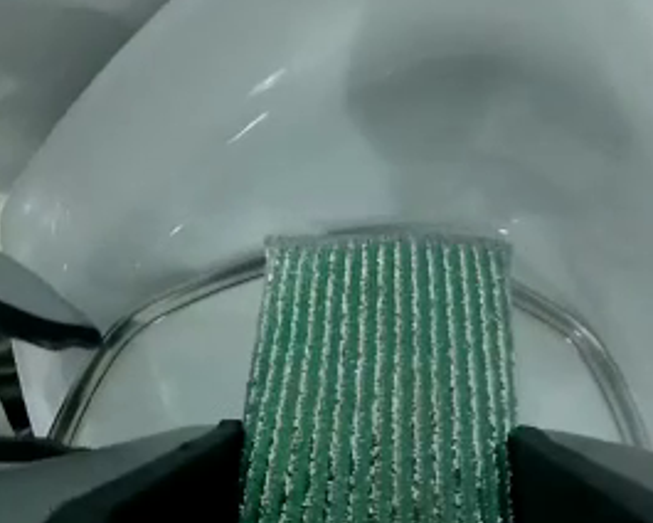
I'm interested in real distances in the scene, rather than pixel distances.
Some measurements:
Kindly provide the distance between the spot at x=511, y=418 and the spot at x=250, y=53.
Approx. 14.7 cm
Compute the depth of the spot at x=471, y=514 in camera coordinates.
Approx. 7.0 cm
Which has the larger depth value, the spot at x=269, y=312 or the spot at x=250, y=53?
The spot at x=250, y=53
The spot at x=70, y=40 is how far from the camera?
Approx. 18.3 cm
